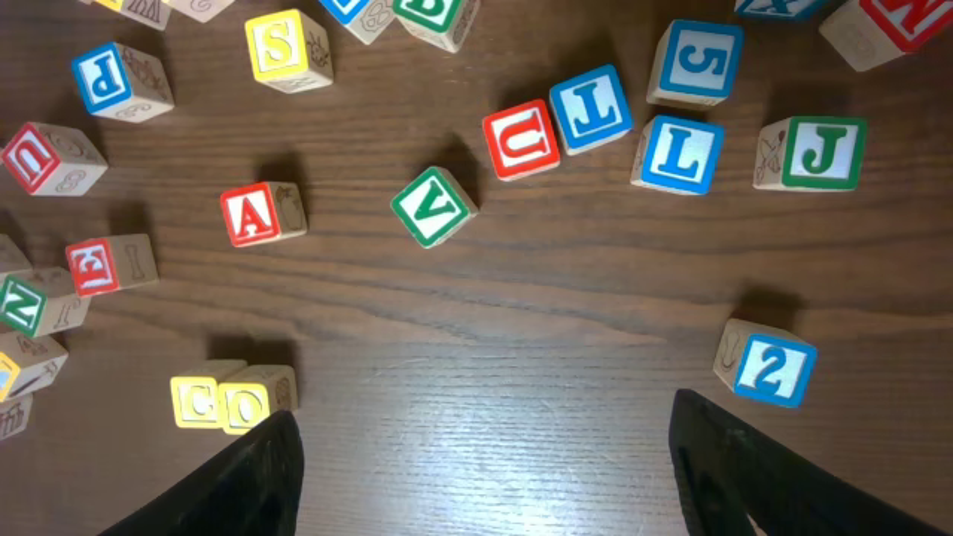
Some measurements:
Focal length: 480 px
**move needed by the fingertips to reach the red-printed block at [517, 127], gripper frame
(Unit: centimetres) Positive means right and down and forward.**
[2.0, -3.7, 15.6]

**Measure the sideways offset of the yellow cube at [194, 386] from the jaws. (Unit: centimetres) Count right as positive.**
-15.6

**how far do I still have to push forward to be even with the yellow cube at [194, 386]
(Unit: centimetres)**
14.4

